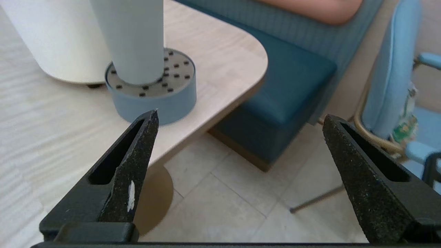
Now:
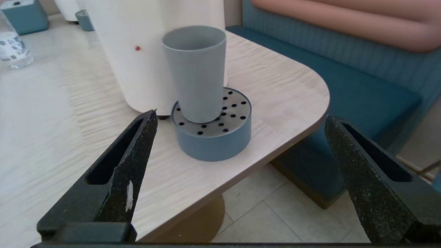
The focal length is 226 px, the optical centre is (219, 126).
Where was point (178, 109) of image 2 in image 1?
[113, 72]
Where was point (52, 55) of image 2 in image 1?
out of view
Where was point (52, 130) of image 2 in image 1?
out of view
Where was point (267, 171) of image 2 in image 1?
[210, 142]
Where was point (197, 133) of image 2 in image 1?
[139, 94]
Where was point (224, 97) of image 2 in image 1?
[165, 58]
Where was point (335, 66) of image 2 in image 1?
[267, 38]
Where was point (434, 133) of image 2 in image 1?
[346, 96]
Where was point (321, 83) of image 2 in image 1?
[258, 46]
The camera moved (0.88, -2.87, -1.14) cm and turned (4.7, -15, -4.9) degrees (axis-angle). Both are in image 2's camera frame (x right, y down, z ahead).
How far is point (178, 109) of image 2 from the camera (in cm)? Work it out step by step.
In image 1: (113, 72)
Lens distortion: small
Corrected for the turn = (113, 72) rotated by (-4.7, 15, 4.9) degrees = (183, 89)
Disparity in y = 89 - 109 = -20 px
Pixels from centre = 89 - 126 = -37 px
Depth = (focal length * move down - pixels from centre * move ahead) / disparity = (226 * (-2.87) - (-37) * (-1.14)) / (-20) = (-648.62 - 42.18) / (-20) = -690.8 / (-20) = 34.5 cm
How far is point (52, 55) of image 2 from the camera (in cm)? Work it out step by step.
In image 1: out of view, so can't triangulate
Estimated depth ~ 65.1 cm
